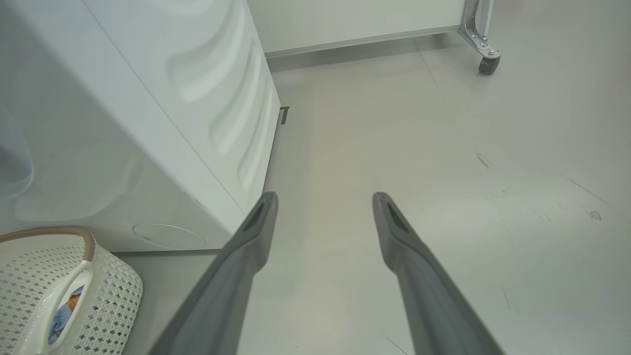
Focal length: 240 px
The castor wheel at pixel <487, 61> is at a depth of 66.4 centimetres.
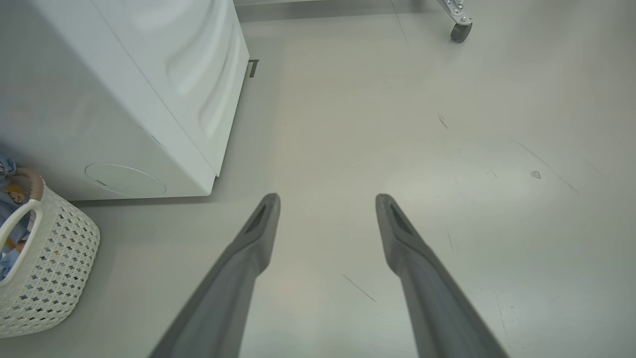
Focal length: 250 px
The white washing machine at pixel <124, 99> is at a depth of 25.5 centimetres.
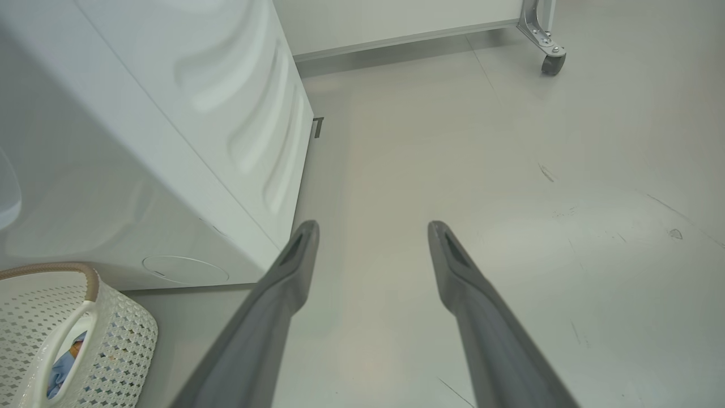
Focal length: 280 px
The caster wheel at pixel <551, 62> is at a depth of 66.5 centimetres.
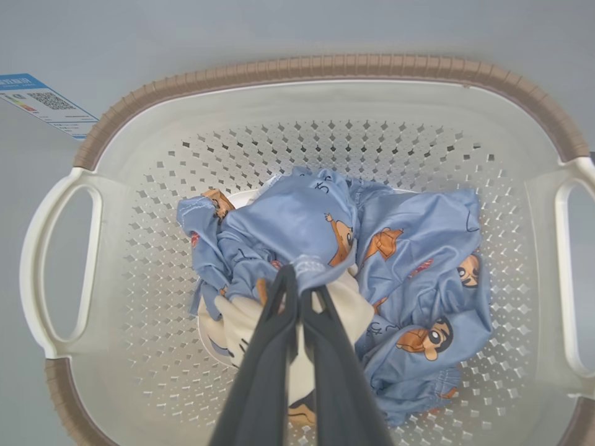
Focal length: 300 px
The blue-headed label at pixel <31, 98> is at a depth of 24.7 centimetres.
